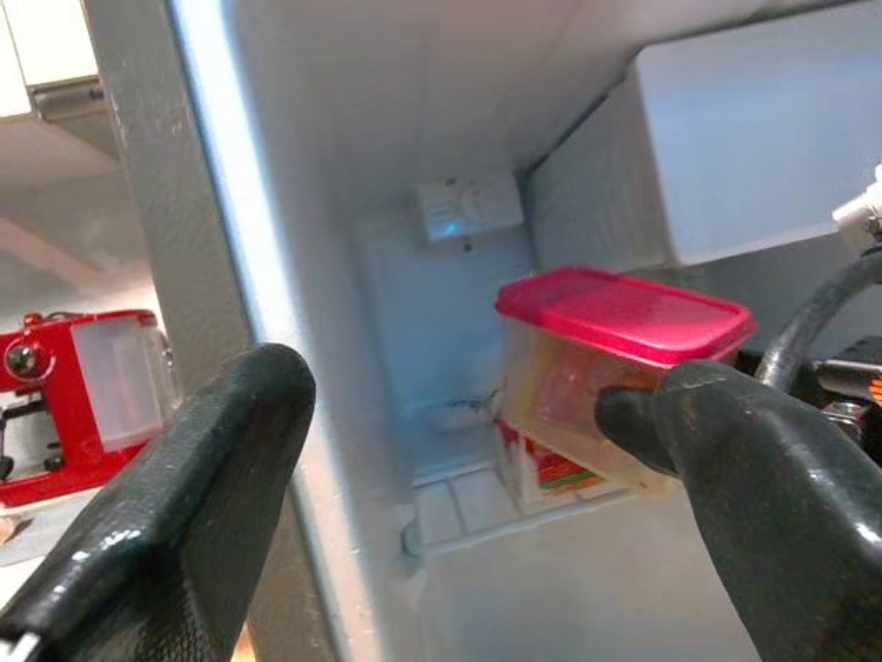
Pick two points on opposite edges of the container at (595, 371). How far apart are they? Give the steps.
Physical size ≈ 8.4 cm
Edge pixels: (555, 450), (643, 280)
Size in pixels = √((643 - 555)² + (450 - 280)²) = 191 px
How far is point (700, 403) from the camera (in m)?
0.09
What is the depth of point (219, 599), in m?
0.07
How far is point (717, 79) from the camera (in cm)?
25.8
